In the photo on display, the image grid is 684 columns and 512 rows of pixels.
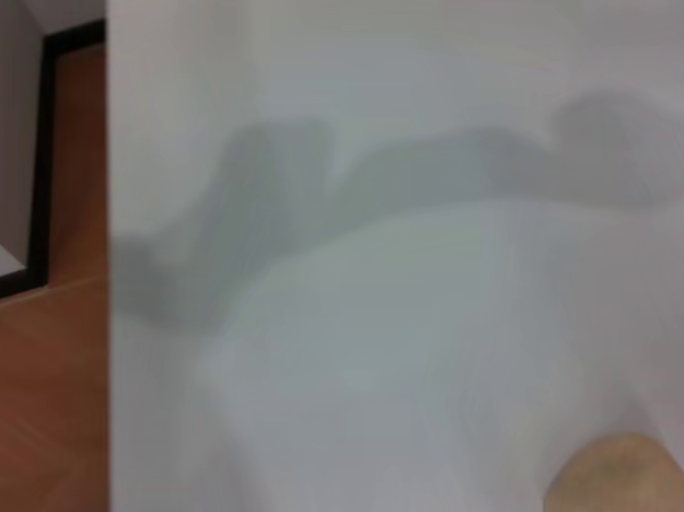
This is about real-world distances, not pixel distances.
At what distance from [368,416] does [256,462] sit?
2.57 inches

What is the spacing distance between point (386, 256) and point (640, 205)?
0.515ft

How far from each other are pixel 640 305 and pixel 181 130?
351 mm

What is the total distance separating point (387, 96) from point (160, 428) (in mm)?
283

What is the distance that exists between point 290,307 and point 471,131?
17.9 cm

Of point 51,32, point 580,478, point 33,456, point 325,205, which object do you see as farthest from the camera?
point 51,32

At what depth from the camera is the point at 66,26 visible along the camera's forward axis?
6.913 feet

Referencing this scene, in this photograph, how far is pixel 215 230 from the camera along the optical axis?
17.97 inches

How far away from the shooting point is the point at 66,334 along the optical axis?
1.55 metres

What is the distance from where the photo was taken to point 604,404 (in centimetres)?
34.5

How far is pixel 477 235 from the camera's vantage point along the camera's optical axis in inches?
16.31

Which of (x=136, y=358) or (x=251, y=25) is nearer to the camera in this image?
(x=136, y=358)

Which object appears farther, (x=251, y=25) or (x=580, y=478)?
(x=251, y=25)

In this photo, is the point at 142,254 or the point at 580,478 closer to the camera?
the point at 580,478

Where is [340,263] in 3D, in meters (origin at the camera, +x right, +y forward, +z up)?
(-0.001, 0.422, -0.005)

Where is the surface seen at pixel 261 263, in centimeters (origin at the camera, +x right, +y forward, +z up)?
(-5.3, 43.3, -0.5)

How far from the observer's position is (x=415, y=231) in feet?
1.40

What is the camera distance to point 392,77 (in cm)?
51.0

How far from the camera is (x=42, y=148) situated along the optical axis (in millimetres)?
1865

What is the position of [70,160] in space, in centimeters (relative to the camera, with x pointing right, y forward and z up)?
(-75.6, 186.9, 26.7)

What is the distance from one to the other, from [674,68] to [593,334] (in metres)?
0.22

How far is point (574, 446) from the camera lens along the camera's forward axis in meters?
0.34

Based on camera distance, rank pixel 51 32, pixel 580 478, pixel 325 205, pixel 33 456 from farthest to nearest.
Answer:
pixel 51 32 → pixel 33 456 → pixel 325 205 → pixel 580 478
